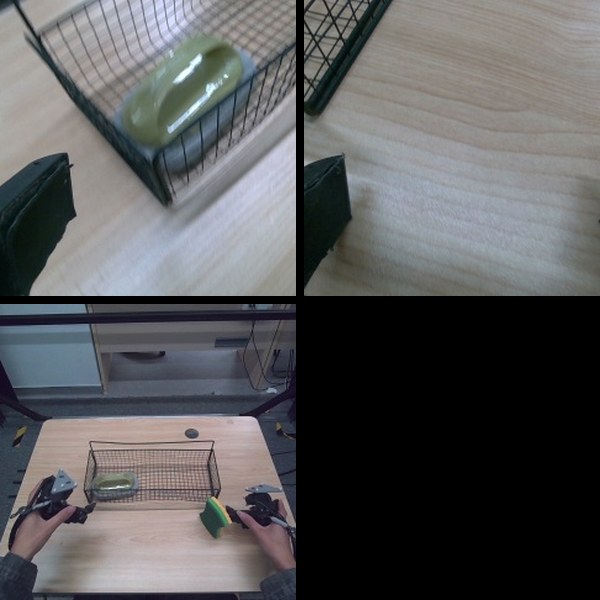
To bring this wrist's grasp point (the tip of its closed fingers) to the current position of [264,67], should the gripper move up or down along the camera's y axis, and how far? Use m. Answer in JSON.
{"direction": "up", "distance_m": 0.052}

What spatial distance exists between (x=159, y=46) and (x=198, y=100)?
0.395ft

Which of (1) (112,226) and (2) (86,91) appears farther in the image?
(2) (86,91)

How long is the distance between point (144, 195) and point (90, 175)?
51mm

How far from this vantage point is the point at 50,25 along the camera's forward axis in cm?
34.6

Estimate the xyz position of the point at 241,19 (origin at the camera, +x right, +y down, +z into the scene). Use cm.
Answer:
(10.2, -14.0, 28.5)

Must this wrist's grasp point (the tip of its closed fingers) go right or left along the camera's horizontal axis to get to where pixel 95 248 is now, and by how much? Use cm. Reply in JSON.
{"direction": "left", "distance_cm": 5.4}

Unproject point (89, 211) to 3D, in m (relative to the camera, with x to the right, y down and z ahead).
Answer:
(-0.045, 0.050, 0.212)

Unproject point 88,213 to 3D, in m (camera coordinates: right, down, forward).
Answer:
(-0.046, 0.051, 0.211)

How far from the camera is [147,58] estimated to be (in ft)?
0.93

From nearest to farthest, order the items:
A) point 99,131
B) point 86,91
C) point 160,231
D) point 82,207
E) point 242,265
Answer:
point 242,265 → point 160,231 → point 82,207 → point 99,131 → point 86,91

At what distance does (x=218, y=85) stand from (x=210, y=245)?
0.12 meters

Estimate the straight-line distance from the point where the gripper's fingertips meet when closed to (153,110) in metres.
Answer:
0.08

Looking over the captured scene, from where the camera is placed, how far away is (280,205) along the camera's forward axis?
18.6 cm

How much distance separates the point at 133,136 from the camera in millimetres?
195

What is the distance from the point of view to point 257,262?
0.562ft

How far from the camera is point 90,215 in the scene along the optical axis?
0.21 m

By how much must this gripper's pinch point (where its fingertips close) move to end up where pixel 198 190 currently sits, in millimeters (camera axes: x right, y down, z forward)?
(22, 25, 91)

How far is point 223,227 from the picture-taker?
0.19 meters

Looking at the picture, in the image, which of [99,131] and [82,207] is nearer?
[82,207]

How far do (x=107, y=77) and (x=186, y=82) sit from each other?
0.376ft

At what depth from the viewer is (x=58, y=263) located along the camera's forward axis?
0.645ft

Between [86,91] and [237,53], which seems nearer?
[237,53]

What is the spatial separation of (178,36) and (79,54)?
0.11 meters

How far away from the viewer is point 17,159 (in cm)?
25.1

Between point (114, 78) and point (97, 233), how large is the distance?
0.16 meters

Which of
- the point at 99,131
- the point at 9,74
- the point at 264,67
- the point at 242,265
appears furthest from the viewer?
the point at 9,74
